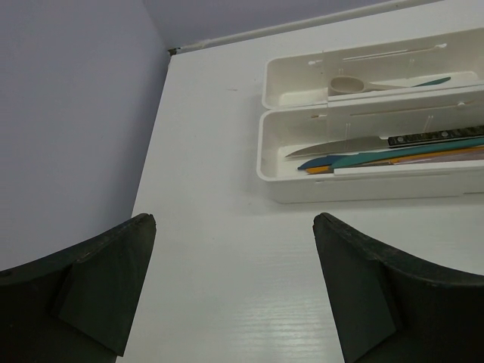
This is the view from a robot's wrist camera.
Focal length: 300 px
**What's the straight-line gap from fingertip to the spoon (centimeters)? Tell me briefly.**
From the fingertips, the distance to the spoon comes to 31.9cm.

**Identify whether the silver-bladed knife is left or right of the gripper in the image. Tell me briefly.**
Relative to the end effector, the silver-bladed knife falls on the right.

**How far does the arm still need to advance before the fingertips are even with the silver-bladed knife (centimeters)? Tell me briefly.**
The along-axis distance from the fingertips to the silver-bladed knife works out to 18.0cm.

